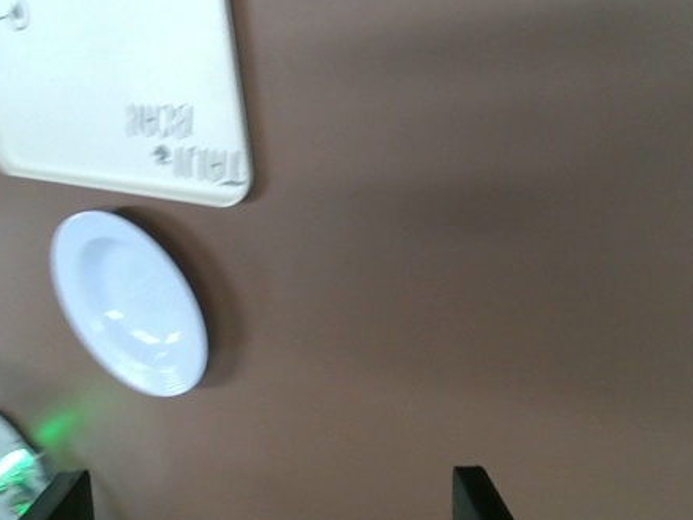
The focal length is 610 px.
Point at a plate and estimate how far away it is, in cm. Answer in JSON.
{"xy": [127, 299], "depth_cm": 68.0}
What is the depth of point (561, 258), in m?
0.402
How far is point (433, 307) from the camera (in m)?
0.474
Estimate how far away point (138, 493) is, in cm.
89.3
